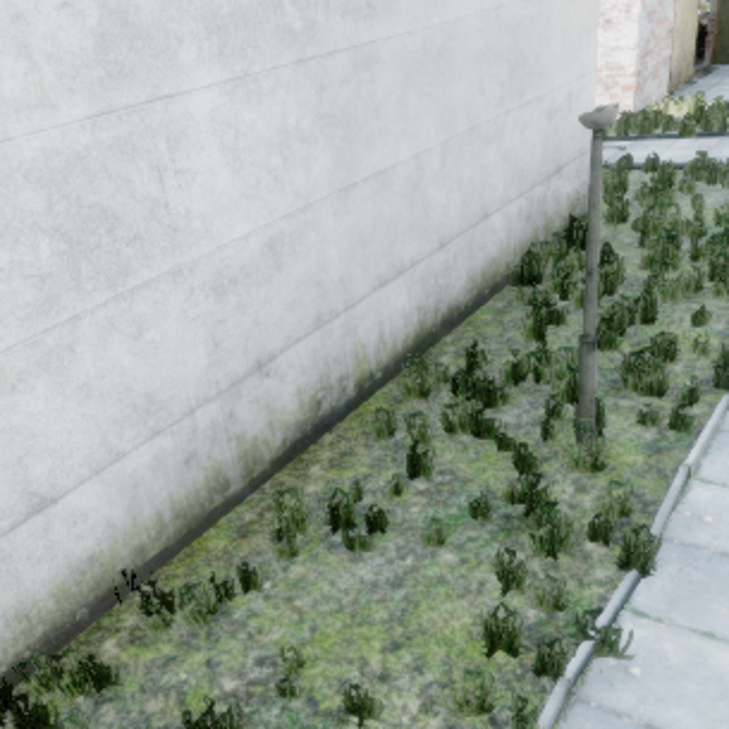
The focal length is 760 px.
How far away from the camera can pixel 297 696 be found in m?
5.44

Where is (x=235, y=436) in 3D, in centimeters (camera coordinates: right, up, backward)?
(-134, -76, -767)

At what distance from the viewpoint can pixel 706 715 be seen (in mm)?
5087

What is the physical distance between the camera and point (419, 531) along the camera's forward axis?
7158mm

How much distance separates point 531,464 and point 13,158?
5393 mm

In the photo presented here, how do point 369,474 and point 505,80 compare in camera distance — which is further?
point 505,80

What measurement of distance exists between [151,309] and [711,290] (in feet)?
26.7

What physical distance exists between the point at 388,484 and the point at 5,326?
12.9ft

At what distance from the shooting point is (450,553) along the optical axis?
6832mm

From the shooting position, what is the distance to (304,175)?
8.06 m

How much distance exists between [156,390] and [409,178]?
4643mm

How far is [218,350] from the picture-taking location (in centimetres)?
730

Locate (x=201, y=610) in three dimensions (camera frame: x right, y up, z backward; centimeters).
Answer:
(-137, -207, -612)

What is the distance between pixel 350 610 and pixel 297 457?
263 cm

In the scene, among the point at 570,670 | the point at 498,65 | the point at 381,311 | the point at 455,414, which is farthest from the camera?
the point at 498,65

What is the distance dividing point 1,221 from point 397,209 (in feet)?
17.6

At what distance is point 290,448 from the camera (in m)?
8.49

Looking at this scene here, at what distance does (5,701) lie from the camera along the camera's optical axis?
217 inches

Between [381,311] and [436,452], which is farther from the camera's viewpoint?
[381,311]

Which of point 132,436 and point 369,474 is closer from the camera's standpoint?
point 132,436

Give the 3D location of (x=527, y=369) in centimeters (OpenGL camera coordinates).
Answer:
(193, -11, -963)

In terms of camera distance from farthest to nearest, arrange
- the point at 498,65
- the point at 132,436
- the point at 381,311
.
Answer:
the point at 498,65
the point at 381,311
the point at 132,436

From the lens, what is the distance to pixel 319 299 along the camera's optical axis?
856cm
